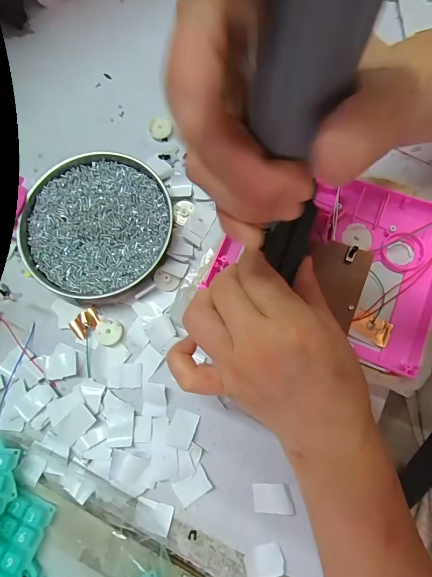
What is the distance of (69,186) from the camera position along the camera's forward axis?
296 millimetres

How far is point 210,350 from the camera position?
7.27 inches

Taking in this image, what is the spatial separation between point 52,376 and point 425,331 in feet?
0.989

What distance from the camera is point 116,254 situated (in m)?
0.288

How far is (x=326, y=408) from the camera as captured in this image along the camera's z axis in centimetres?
17.5

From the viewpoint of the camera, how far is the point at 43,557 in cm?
23.9

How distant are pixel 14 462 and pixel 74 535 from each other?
0.236ft

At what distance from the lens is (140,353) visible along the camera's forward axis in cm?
27.7

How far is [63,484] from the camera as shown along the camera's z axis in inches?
9.84

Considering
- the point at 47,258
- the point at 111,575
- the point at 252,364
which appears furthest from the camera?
the point at 47,258

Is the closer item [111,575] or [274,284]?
[274,284]

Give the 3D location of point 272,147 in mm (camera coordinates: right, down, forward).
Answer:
(21, -52, 118)

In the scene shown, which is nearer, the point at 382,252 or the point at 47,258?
the point at 382,252

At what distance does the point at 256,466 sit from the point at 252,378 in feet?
0.382

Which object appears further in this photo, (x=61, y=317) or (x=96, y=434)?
(x=61, y=317)

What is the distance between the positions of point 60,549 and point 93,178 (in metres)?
0.307

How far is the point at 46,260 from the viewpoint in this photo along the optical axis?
0.285 meters

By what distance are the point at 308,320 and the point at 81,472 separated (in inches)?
8.63

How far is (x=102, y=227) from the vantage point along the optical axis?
292 millimetres

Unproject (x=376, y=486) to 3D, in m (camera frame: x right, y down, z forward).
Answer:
(0.086, 0.106, 0.171)

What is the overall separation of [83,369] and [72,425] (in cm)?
4.4

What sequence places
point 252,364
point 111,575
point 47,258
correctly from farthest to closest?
point 47,258
point 111,575
point 252,364

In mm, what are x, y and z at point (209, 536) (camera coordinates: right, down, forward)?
(-5, 191, 245)
